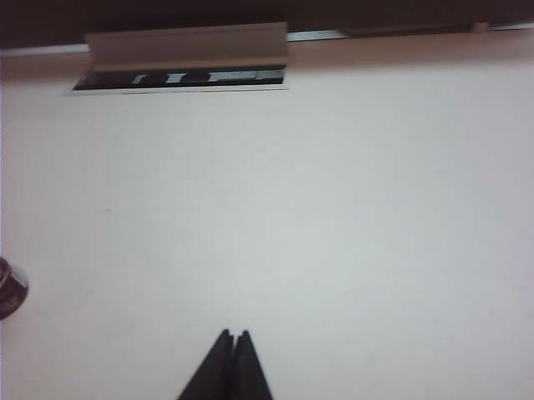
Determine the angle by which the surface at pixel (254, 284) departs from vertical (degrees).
90
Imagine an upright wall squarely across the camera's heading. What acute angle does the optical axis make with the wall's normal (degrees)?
47
